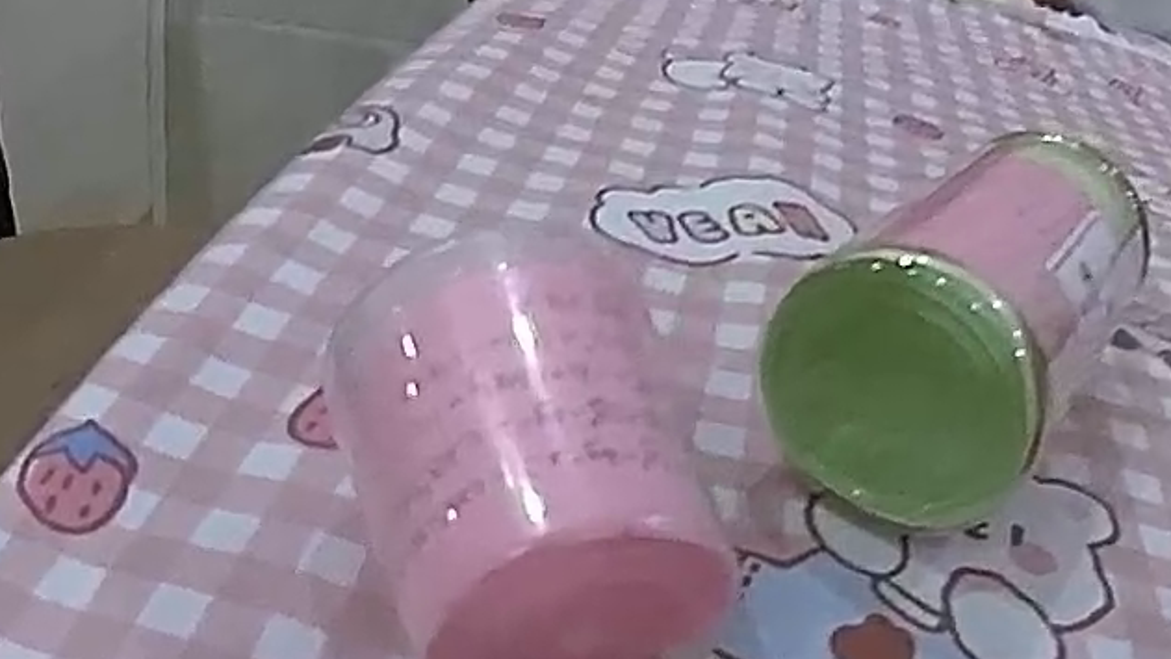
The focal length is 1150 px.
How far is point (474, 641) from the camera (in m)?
0.173
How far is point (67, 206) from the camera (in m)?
1.275
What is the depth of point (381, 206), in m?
0.334
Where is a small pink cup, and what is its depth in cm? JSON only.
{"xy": [553, 552], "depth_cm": 16.9}
